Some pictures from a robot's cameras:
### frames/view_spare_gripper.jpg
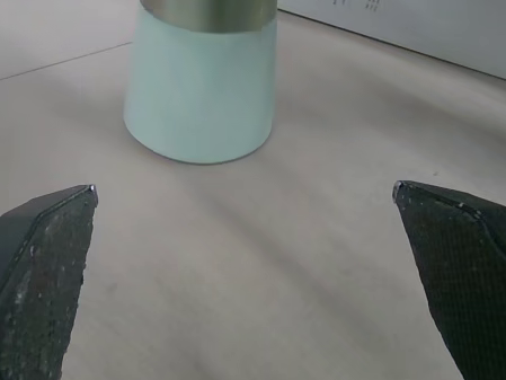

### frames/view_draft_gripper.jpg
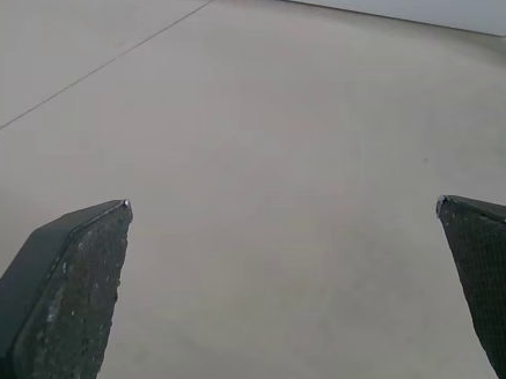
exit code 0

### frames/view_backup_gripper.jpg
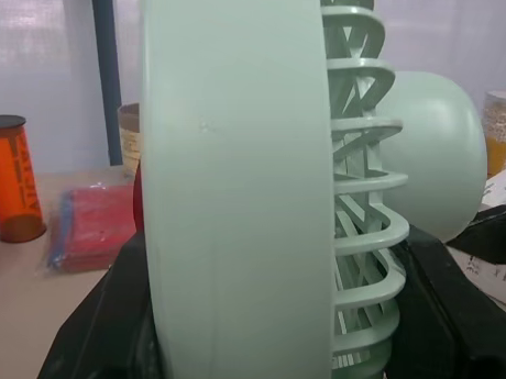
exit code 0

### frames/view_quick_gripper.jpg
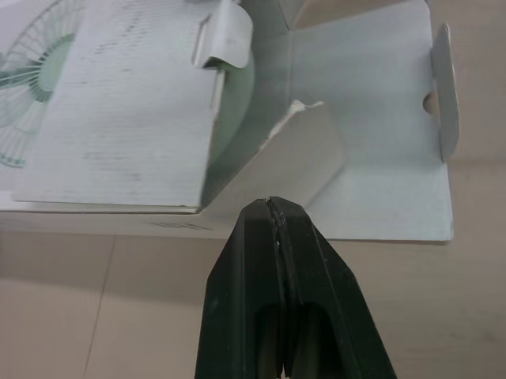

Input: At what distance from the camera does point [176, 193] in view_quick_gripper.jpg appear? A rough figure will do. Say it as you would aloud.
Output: Eleven centimetres
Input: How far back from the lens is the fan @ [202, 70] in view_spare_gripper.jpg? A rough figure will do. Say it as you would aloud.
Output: Twenty centimetres
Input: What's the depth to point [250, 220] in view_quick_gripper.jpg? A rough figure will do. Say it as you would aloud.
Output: Eight centimetres
